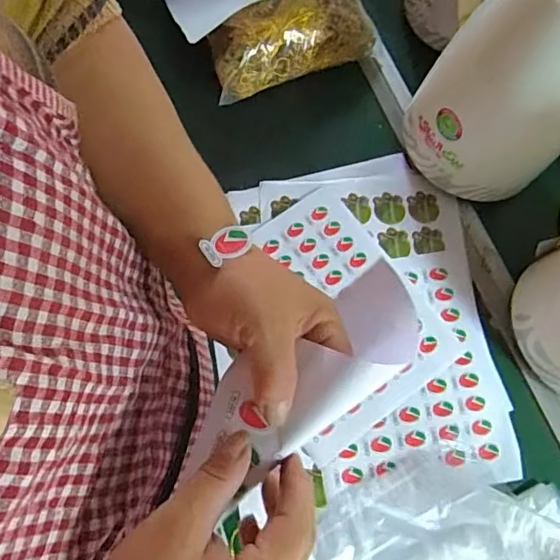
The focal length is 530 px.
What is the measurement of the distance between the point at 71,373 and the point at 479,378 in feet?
1.41

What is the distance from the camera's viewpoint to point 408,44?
720 mm

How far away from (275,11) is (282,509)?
513mm

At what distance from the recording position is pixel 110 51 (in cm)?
30.5

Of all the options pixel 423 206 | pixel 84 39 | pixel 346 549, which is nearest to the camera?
pixel 84 39

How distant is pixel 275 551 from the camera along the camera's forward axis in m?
0.25

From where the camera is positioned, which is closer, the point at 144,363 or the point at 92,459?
the point at 92,459

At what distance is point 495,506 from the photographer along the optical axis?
0.51 meters

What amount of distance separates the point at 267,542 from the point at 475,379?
35.0 centimetres

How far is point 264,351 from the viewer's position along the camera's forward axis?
10.63 inches

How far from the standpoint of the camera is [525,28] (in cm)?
43.7

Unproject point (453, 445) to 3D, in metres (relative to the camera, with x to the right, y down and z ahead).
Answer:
(0.164, 0.155, 0.526)

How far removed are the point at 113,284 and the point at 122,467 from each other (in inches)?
4.09

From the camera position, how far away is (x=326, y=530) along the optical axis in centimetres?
50.1

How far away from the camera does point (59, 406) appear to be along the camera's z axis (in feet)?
0.74

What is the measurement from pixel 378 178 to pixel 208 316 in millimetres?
382

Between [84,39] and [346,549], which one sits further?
[346,549]

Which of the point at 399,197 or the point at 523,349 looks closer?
the point at 523,349

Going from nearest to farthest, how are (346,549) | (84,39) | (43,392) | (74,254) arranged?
(43,392)
(74,254)
(84,39)
(346,549)

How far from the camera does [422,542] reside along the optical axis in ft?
1.64

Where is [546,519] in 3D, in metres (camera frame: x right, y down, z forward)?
(0.239, 0.214, 0.505)

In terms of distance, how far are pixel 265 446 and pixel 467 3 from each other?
19.62 inches

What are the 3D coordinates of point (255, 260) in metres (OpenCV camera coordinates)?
(-0.014, -0.011, 0.292)
